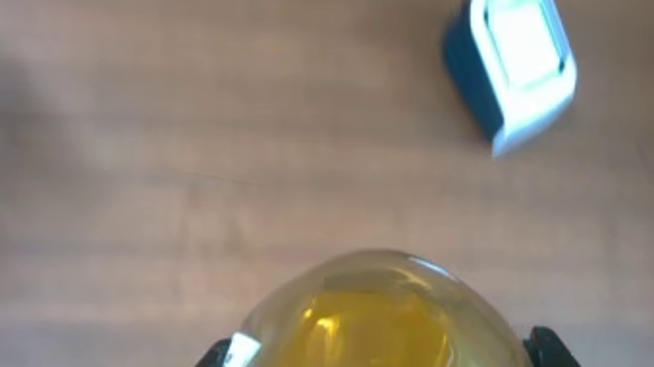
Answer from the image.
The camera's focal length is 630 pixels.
Is distance camera to the spot at x=232, y=254 smaller than 1 m? Answer yes or no. Answer: Yes.
is the spot at x=448, y=18 behind the spot at x=118, y=130 depth-wise
Answer yes or no. Answer: Yes.
What distance is the spot at x=336, y=99 from the camera at? Report lengths in meters. Answer: 0.533 m.
I want to know how far the spot at x=641, y=294 is from the camera. Report lengths in meters. Answer: 0.546 m.
How far away from the viewer does the spot at x=232, y=221 sit? Report lengths in meters. Answer: 0.481 m.
